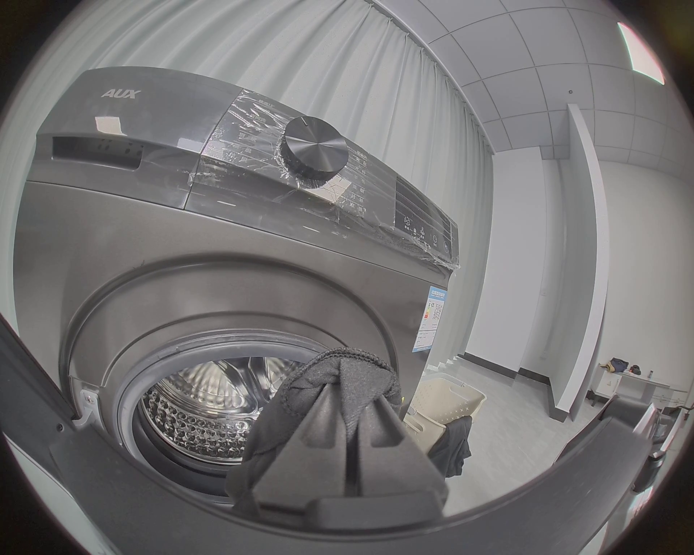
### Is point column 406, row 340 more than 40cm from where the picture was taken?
No.

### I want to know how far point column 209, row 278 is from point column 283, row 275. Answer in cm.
~6cm.

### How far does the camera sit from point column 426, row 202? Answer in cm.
~25cm.

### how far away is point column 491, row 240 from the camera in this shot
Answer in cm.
~199cm.

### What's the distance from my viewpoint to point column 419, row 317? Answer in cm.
~27cm.

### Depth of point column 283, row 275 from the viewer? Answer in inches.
~6in.

